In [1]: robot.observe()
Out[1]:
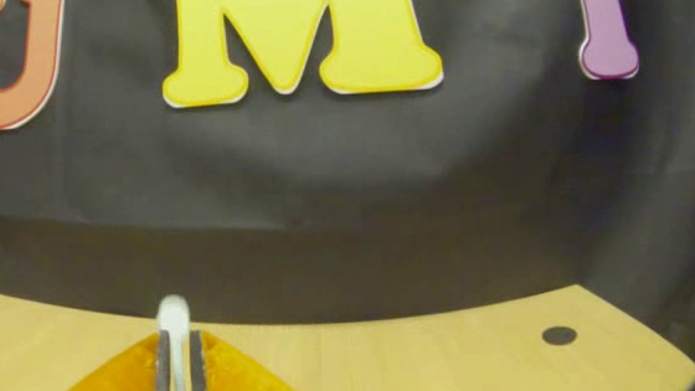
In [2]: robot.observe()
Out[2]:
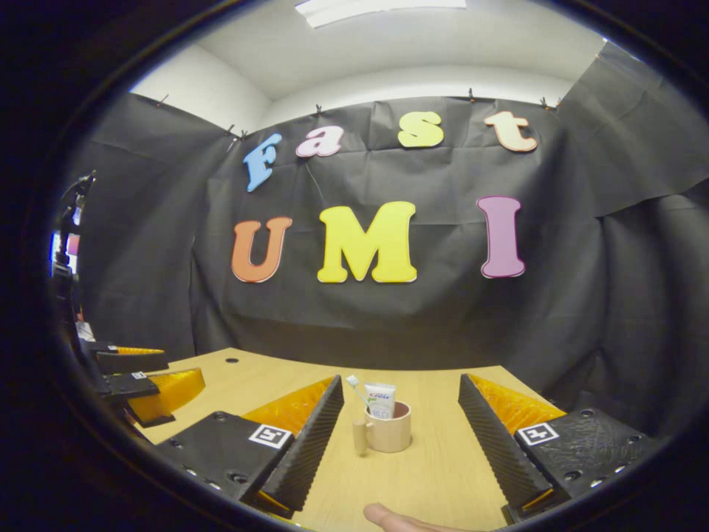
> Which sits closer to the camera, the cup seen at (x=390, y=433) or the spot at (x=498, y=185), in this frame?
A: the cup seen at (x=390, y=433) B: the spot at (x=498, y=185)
A
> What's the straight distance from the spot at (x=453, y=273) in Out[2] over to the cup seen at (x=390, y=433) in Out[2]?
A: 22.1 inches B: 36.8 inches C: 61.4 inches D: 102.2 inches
A
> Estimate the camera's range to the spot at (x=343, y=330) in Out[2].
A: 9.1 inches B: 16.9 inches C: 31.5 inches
C
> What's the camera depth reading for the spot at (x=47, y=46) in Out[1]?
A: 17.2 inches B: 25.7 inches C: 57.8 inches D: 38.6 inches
A
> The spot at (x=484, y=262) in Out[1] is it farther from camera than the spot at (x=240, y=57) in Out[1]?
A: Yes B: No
A
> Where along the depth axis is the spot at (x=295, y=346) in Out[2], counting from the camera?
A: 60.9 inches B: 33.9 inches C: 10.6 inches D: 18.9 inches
B
